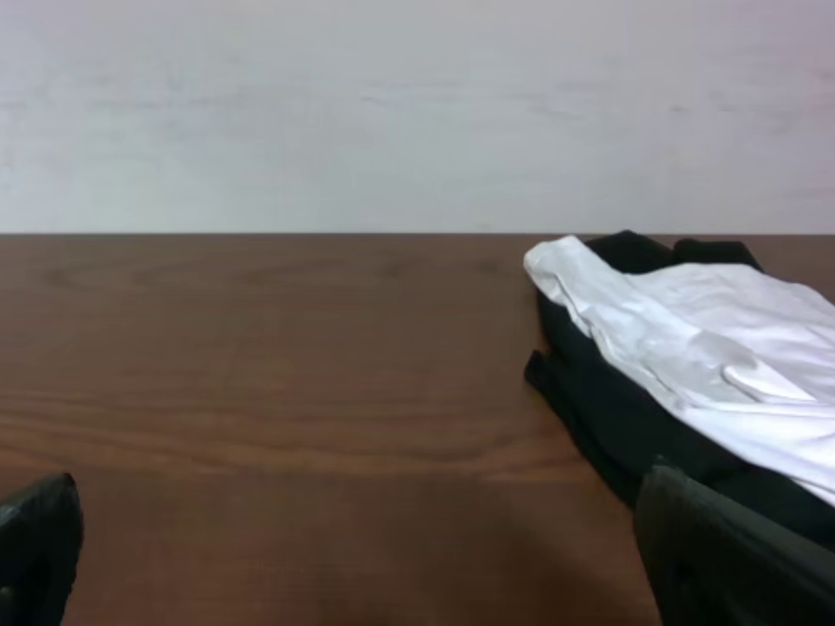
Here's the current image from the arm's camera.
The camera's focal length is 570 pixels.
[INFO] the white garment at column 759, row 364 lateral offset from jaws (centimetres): right 24.5
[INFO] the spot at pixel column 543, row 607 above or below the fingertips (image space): below
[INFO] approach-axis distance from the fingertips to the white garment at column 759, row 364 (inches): 8.9
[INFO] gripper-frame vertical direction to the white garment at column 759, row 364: down
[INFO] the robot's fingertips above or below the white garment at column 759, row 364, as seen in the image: below
